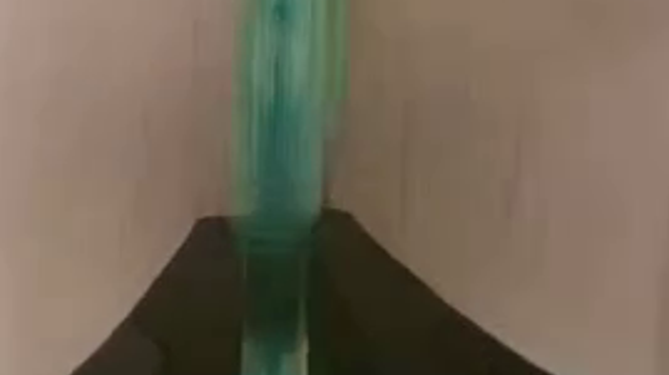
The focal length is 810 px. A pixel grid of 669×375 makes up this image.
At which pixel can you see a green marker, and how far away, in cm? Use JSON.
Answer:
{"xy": [282, 36], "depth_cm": 10.5}

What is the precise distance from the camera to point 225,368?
0.067 m

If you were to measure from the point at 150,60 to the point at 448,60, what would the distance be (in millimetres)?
42

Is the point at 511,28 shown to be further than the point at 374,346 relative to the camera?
Yes

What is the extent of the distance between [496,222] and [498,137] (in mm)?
12

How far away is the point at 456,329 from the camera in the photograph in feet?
0.256

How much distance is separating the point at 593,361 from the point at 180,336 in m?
0.075

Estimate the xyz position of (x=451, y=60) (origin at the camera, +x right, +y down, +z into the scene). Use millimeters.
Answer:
(15, -17, 114)

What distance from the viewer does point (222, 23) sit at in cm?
11.2

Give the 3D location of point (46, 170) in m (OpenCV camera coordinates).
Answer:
(-0.044, -0.002, 0.117)

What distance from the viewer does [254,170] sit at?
0.358ft

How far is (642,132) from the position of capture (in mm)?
117

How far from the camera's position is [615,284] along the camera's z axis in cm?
12.3

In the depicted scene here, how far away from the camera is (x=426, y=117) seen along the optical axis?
0.379ft

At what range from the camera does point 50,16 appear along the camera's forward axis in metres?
0.112

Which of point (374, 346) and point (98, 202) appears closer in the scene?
point (374, 346)
